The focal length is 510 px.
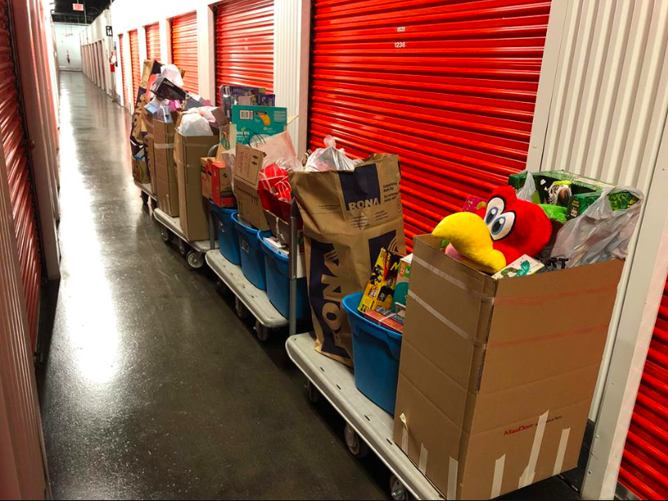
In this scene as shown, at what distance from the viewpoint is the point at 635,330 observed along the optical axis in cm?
182

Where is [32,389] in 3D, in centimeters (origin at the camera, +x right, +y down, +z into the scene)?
(-90, 42, 153)

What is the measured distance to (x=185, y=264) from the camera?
4238 mm

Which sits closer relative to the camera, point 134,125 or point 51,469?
point 51,469

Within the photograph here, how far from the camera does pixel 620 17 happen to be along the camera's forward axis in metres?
1.84

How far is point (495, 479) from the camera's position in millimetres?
1568

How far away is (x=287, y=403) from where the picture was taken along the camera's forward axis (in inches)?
96.5

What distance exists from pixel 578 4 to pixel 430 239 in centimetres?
126

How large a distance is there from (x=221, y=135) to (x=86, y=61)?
37.0 m

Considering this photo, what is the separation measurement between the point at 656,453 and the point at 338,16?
3533 mm

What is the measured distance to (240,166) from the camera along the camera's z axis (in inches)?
119

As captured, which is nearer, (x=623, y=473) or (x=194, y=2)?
(x=623, y=473)

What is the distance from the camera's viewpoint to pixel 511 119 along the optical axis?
2.55 meters

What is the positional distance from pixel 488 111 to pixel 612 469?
1757 millimetres

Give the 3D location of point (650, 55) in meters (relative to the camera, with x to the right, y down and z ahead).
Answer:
(1.09, -0.67, 1.75)

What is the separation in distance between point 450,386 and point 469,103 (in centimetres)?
186

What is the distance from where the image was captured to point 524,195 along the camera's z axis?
1.70m

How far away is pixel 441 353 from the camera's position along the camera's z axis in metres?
1.52

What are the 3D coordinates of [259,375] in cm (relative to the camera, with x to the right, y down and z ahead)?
(-39, 66, 270)

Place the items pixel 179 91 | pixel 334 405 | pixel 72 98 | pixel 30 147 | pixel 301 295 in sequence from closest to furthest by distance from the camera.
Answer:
pixel 334 405
pixel 301 295
pixel 30 147
pixel 179 91
pixel 72 98

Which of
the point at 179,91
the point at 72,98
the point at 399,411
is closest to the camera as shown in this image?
the point at 399,411

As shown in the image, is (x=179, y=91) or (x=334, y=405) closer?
(x=334, y=405)

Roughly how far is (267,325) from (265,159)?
1.00m
